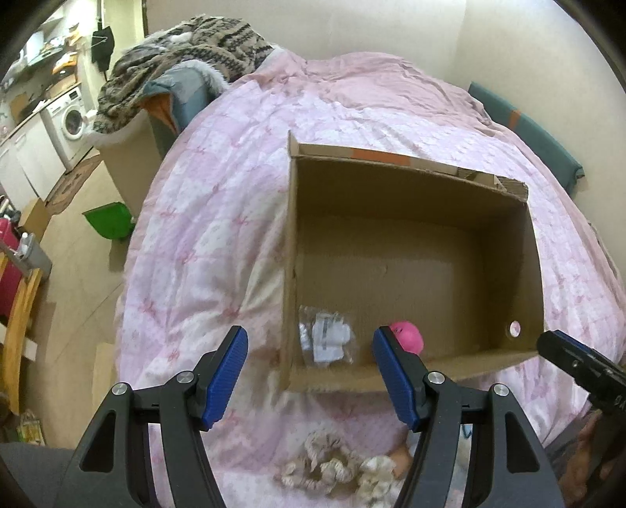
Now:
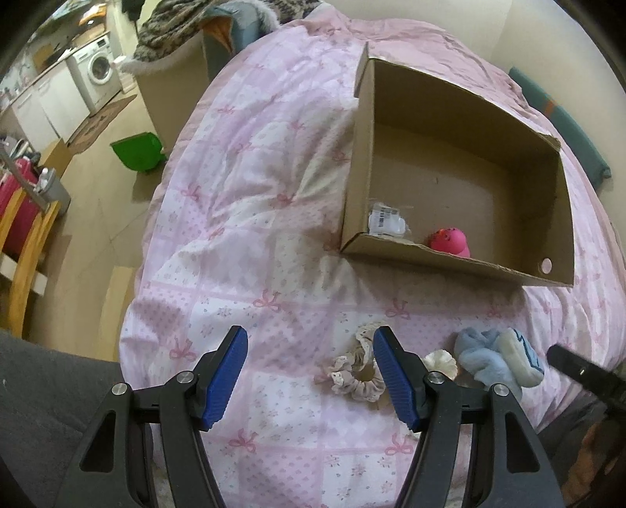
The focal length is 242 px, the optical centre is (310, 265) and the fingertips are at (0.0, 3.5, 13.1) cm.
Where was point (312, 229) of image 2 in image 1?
[256, 350]
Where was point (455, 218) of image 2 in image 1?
[407, 307]
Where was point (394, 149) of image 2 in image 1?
[335, 243]
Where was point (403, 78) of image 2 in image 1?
[331, 171]
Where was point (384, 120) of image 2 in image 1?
[323, 211]
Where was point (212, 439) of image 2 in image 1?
out of view
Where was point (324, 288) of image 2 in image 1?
[273, 404]
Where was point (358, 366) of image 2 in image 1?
[309, 469]
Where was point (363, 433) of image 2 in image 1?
out of view
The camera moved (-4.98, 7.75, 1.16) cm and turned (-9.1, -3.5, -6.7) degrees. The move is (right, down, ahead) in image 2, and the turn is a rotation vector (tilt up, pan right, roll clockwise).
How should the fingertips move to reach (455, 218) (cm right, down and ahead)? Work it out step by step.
Match in image 1: (407, 307)
Lens distortion: too large to triangulate
Depth by eye ≈ 25.2 cm
Right of the camera ≈ 17.6 cm
Down from the camera ≈ -5.8 cm
Offset = (right, down, depth) − fingertips = (17.6, -5.8, 25.2) − (0.0, 3.5, 13.1) = (17.6, -9.3, 12.1) cm
Would the fingertips close on that exact spot? no
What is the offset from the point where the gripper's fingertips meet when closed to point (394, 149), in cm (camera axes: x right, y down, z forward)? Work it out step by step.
Match in image 1: (335, 243)
Lens distortion: too large to triangulate
Depth by eye ≈ 26.1 cm
Right of the camera ≈ 10.3 cm
Down from the camera ≈ -14.4 cm
Offset = (right, down, depth) − fingertips = (10.3, -14.4, 26.1) − (0.0, 3.5, 13.1) = (10.3, -17.9, 13.0) cm
Would the fingertips close on that exact spot? no
